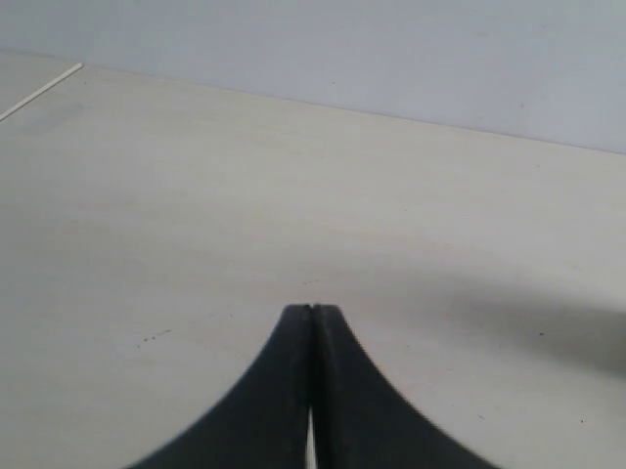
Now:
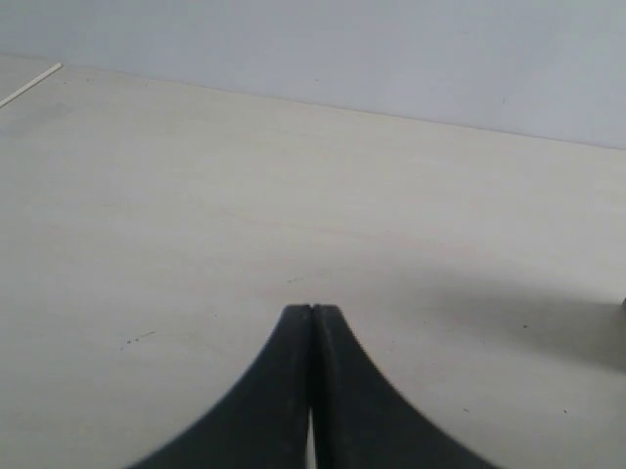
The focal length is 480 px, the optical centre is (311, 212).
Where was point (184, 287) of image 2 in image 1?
[198, 287]
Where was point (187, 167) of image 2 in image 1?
[202, 168]
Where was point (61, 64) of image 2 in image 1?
[80, 65]
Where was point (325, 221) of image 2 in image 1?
[338, 223]
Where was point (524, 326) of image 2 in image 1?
[537, 333]
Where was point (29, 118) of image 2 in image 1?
[49, 117]
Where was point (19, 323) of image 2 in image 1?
[37, 319]
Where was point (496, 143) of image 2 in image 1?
[511, 147]
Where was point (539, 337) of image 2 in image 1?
[552, 344]
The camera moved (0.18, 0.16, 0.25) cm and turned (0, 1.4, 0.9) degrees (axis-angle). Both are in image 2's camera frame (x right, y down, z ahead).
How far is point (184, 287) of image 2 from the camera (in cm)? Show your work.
Same point in image 1: (198, 287)
Lens distortion: small
Without the rotation = (198, 287) rotated by (0, -1.4, -0.9) degrees = (187, 289)
Parallax in x = 187 − 184 = 3 px, too small to triangulate
Depth ≈ 35.9 cm
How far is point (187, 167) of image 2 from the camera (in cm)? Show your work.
Same point in image 1: (202, 168)
Lens distortion: small
Without the rotation = (202, 168) rotated by (0, -1.4, -0.9) degrees = (189, 170)
Parallax in y = 170 − 167 = 3 px, too small to triangulate
Depth ≈ 49.3 cm
